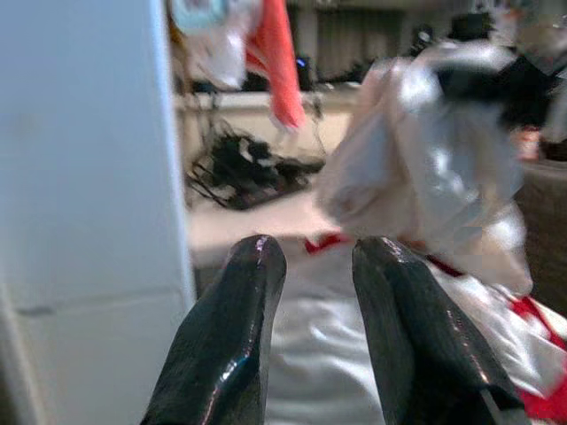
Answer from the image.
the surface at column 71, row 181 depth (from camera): 8.6 in
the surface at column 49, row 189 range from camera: 8.5 in
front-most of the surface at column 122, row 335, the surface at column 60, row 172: the surface at column 60, row 172
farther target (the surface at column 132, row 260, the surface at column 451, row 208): the surface at column 451, row 208
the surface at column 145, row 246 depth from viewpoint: 9.8 in
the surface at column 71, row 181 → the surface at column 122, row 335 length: 4.7 in
